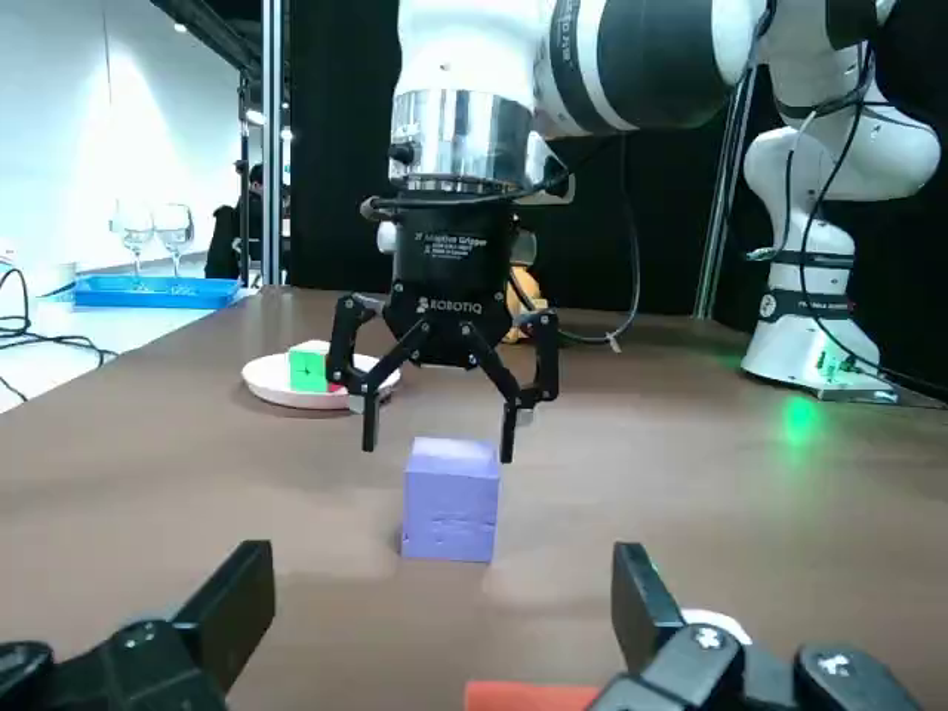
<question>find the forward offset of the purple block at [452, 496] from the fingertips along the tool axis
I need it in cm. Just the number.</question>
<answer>19.4</answer>
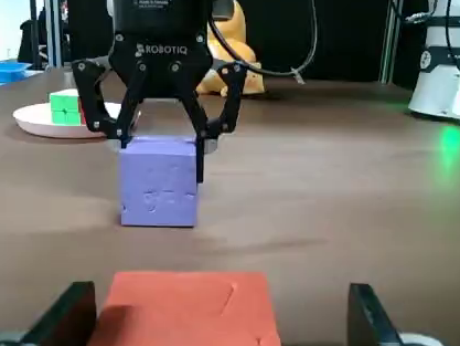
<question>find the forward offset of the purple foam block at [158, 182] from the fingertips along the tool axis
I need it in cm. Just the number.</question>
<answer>17.9</answer>
